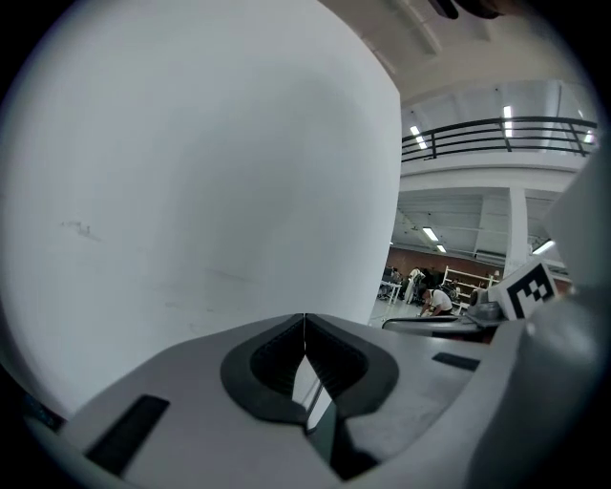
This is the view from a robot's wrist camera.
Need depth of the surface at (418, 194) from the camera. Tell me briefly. About 209 cm.
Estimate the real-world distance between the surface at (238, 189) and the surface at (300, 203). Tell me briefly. Roughly 13 cm in a straight line.
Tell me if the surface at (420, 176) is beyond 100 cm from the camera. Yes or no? yes
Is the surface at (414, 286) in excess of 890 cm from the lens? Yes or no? no
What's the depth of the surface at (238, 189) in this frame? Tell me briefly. Depth: 24 cm.
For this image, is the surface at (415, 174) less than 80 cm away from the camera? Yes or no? no
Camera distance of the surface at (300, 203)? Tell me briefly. Roughly 30 cm from the viewpoint.
